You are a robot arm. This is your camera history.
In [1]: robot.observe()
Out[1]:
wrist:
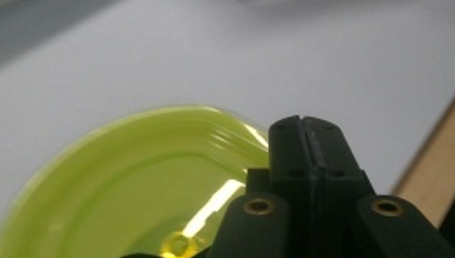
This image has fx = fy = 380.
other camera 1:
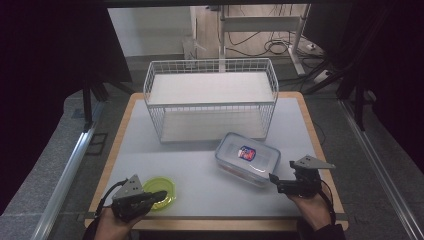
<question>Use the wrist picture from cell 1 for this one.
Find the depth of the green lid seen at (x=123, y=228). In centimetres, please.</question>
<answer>17.8cm</answer>
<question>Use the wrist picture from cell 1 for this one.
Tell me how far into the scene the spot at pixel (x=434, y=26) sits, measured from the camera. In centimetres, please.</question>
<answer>29.0cm</answer>
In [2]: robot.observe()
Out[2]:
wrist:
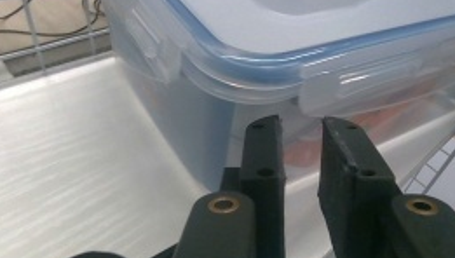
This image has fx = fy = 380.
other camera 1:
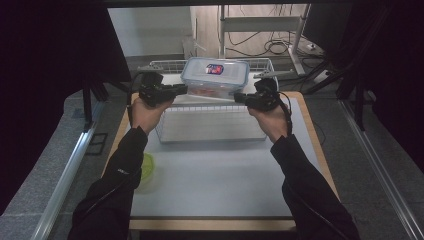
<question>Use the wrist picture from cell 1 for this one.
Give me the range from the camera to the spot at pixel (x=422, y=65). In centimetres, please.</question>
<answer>26.1cm</answer>
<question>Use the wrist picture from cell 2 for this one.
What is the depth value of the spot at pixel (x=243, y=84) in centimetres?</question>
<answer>9.7cm</answer>
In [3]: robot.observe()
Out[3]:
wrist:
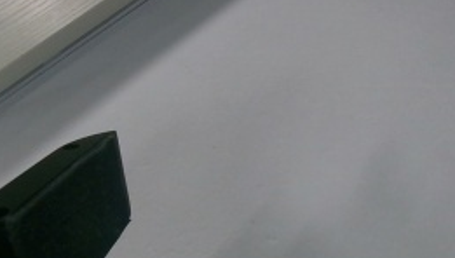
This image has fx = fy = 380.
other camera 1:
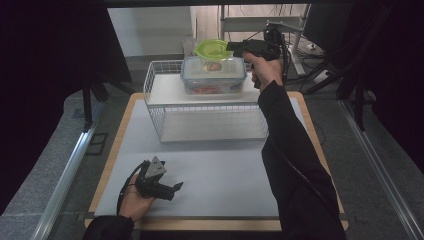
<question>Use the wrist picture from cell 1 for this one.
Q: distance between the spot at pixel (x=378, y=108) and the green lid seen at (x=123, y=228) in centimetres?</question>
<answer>16.6cm</answer>
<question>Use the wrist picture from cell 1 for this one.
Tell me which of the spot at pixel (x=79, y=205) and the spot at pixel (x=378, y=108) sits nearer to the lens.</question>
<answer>the spot at pixel (x=79, y=205)</answer>
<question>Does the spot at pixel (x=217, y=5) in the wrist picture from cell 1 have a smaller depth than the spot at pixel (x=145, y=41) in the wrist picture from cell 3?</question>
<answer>no</answer>
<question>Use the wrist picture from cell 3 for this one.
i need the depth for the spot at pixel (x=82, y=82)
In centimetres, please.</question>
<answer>19.7cm</answer>
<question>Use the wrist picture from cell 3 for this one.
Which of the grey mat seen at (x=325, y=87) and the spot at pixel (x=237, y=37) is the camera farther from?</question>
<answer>the spot at pixel (x=237, y=37)</answer>
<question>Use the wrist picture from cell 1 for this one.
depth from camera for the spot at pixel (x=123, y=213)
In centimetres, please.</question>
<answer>18.2cm</answer>
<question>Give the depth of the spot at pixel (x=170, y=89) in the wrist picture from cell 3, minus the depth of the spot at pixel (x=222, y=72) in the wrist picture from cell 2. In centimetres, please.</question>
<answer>8.7cm</answer>
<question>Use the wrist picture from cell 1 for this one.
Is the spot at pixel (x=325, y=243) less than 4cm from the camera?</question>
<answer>no</answer>
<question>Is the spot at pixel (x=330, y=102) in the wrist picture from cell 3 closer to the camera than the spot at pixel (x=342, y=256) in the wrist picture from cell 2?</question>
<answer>no</answer>
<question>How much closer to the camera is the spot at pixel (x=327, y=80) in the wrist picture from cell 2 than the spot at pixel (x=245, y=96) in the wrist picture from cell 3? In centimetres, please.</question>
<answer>6.5cm</answer>
